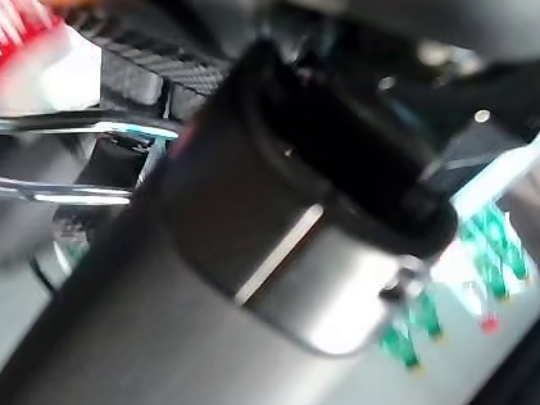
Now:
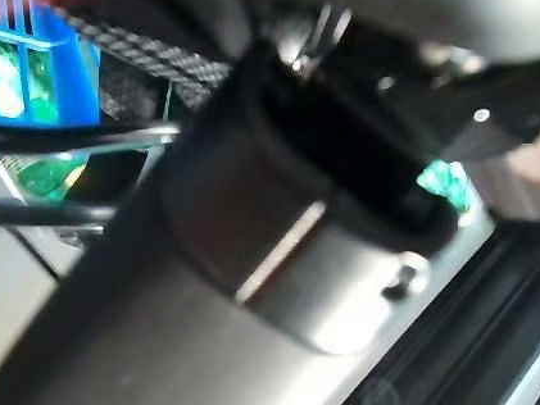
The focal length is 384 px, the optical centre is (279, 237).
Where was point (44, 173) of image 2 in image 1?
hidden
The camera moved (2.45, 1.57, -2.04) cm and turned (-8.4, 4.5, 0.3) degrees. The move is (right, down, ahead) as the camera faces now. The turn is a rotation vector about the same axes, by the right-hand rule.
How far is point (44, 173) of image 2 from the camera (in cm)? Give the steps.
Match in image 1: hidden, so can't triangulate
Depth by eye ~ 54.2 cm
